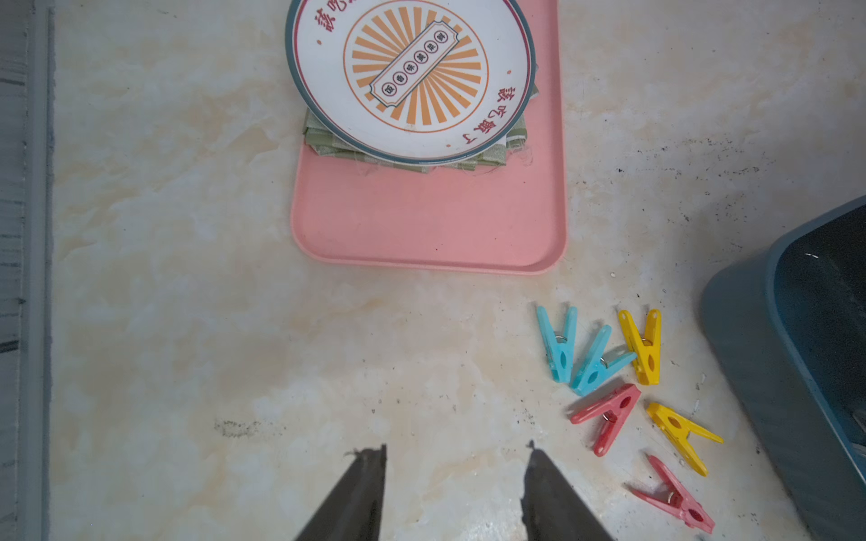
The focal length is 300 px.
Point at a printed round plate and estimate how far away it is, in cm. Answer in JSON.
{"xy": [413, 75], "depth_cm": 25.6}
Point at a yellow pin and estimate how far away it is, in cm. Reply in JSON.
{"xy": [674, 425], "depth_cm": 22.6}
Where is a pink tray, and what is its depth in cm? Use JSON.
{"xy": [485, 220], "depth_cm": 25.2}
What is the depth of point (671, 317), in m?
0.25
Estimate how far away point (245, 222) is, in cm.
23.9
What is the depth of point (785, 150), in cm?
28.9
